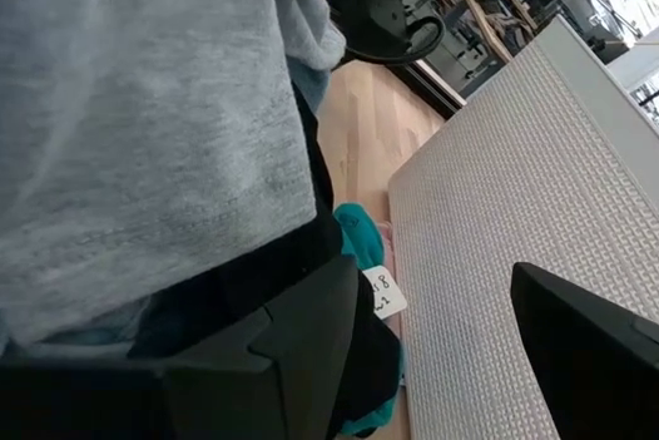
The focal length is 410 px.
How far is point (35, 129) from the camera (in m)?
0.07
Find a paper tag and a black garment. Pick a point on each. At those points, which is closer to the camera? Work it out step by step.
Paper tag: pixel (390, 301), depth ≈ 27.0 cm
Black garment: pixel (201, 303), depth ≈ 11.4 cm
Depths: 11.4 < 27.0
Closer: black garment
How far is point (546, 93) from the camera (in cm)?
29.5
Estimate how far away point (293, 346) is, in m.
0.06
